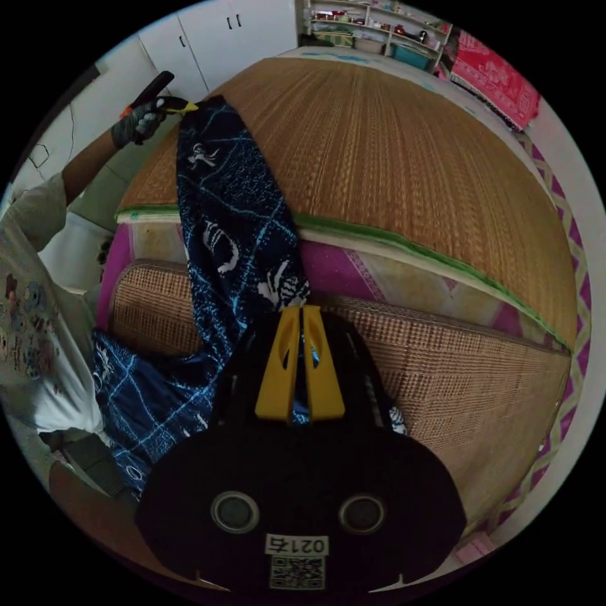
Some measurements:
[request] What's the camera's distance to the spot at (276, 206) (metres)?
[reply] Approximately 0.194 metres.
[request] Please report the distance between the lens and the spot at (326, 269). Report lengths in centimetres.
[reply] 19.4 centimetres, roughly.
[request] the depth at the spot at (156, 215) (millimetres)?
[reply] 200 millimetres or so.
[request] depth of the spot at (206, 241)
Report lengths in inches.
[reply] I'd say 7.4 inches.
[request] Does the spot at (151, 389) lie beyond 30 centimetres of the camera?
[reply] No.
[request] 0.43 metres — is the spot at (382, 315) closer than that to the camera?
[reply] Yes.
